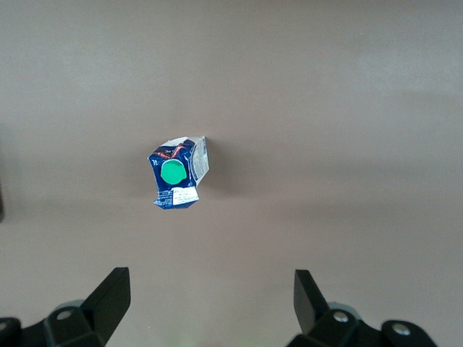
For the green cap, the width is 3.4 centimeters.
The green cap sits 37.4 centimeters from the camera.
